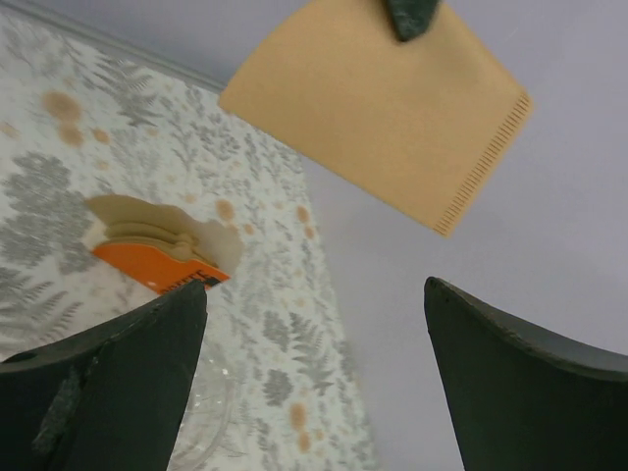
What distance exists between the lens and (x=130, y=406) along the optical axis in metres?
0.09

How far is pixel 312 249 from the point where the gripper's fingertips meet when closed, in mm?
648

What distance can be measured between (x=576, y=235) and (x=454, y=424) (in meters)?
0.53

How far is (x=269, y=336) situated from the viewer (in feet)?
2.08

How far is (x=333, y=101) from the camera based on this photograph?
15.6 centimetres

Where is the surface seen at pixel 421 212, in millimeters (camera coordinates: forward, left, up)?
(176, -47, 12)

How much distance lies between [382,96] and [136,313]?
12.2 centimetres

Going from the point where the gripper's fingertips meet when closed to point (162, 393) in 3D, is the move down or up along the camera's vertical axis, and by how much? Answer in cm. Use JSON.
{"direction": "down", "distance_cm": 2.4}

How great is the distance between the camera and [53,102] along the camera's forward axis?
19.30 inches

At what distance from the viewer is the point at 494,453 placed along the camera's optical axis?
92 millimetres

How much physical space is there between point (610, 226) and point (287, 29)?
21.56 inches

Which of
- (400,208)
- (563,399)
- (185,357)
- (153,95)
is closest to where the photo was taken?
(563,399)

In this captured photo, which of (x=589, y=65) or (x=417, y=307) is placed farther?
(x=417, y=307)

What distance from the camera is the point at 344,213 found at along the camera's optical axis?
2.595ft

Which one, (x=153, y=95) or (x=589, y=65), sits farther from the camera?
(x=153, y=95)

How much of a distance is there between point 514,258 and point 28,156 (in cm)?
66.9

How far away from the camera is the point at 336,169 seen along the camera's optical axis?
0.17 meters

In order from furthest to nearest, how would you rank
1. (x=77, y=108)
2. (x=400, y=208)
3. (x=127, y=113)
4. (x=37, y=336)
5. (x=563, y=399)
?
1. (x=127, y=113)
2. (x=77, y=108)
3. (x=37, y=336)
4. (x=400, y=208)
5. (x=563, y=399)

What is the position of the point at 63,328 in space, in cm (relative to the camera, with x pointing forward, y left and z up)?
(41.6, 27.9, -9.7)

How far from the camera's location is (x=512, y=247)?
58.8cm

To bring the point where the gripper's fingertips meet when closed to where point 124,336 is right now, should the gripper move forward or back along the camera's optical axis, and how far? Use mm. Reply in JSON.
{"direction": "back", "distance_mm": 60}

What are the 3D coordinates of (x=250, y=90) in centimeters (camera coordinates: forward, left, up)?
(15.1, 2.7, 5.9)

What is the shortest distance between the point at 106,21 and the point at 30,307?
1.572 feet

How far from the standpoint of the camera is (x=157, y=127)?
0.60 meters

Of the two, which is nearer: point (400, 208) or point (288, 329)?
point (400, 208)

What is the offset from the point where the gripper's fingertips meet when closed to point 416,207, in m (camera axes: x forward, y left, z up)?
(0.026, -0.047, 0.034)

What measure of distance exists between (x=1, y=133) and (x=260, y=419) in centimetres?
49.3
